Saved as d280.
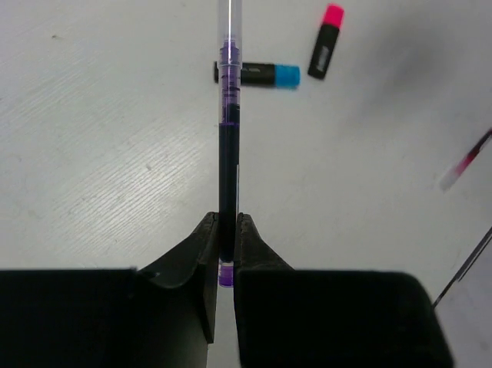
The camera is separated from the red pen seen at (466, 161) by 0.419 m.
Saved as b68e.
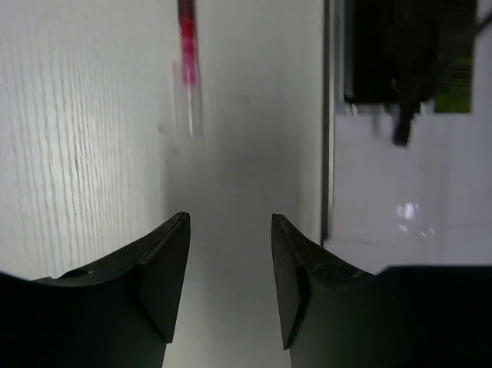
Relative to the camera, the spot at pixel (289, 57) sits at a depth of 0.197 m.
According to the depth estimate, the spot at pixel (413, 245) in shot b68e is 0.245 m from the camera.
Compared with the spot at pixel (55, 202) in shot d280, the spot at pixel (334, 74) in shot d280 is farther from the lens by 0.093 m.
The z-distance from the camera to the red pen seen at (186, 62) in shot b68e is 0.181 m.
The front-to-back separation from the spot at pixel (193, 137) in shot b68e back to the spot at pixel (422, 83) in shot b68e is 0.033 m.
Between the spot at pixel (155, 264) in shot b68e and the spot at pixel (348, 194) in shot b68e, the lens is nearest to the spot at pixel (155, 264) in shot b68e.
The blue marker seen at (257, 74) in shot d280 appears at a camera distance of 0.358 m.
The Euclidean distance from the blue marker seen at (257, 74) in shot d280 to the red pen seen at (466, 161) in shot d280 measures 0.319 m.
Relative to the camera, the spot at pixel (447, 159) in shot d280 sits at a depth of 0.413 m.
